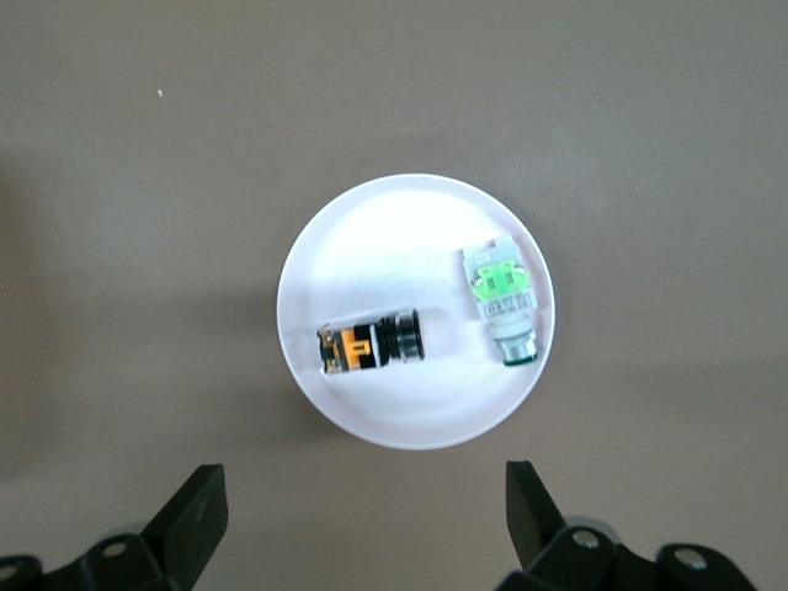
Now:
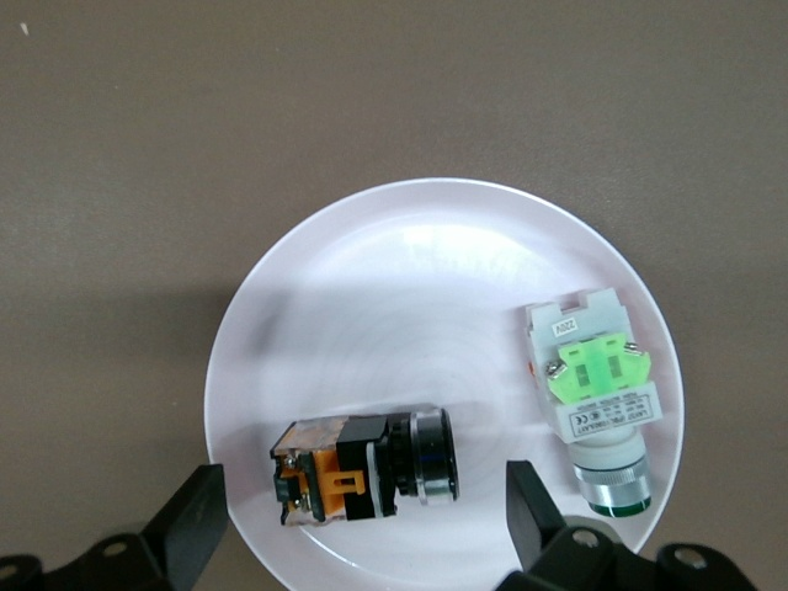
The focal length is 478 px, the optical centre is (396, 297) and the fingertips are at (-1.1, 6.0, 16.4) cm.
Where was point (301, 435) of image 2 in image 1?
[333, 326]
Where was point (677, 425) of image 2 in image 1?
[551, 315]
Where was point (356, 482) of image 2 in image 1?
[365, 347]
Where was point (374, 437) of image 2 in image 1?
[374, 322]
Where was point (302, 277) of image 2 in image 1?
[328, 238]
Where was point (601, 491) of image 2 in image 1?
[505, 351]
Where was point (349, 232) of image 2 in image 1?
[355, 209]
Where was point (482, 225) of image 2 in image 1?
[435, 201]
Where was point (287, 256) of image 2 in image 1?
[319, 226]
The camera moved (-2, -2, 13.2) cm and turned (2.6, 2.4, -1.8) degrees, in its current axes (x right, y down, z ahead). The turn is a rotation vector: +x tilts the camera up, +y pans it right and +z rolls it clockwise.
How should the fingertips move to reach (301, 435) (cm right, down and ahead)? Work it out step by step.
Same point in image 1: (333, 326)
Lens distortion: small
Without the rotation = (333, 326) rotated by (-2.6, -2.4, 1.8) degrees = (311, 346)
Parallax in y = 346 - 435 = -89 px
Pixels from centre = 346 - 297 = 49 px
Depth = (focal length · move down - pixels from centre · move ahead) / parallax = (478 · (-2) - 49 · 13.2) / (-89) = (-956 - 646.8) / (-89) = -1602.8 / (-89) = 18.0 cm
Right of the camera = (x - centre x) · depth / focal length = (301 - 396) · 18.0 / 478 = -3.6 cm
Down from the camera = (y - centre y) · depth / focal length = (435 - 297) · 18.0 / 478 = 5.2 cm
Offset = (right, down, depth) - fingertips = (-3.6, 5.2, 18.0) - (-1.1, 6.0, 16.4) = (-2.5, -0.8, 1.6) cm
Between the fingers? no
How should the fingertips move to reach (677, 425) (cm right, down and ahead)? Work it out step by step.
Same point in image 1: (551, 315)
Lens distortion: small
Without the rotation = (551, 315) rotated by (-2.6, -2.4, 1.8) degrees = (529, 341)
Parallax in x = 529 - 677 = -148 px
Pixels from centre = 529 - 396 = 133 px
Depth = (focal length · move right - pixels from centre · move ahead) / parallax = (478 · (-2) - 133 · 13.2) / (-148) = (-956 - 1755.6) / (-148) = -2711.6 / (-148) = 18.3 cm
Right of the camera ≈ 10.9 cm
Down from the camera ≈ 5.0 cm
Offset = (right, down, depth) - fingertips = (10.9, 5.0, 18.3) - (-1.1, 6.0, 16.4) = (12.0, -1.0, 1.9) cm
Between the fingers? no
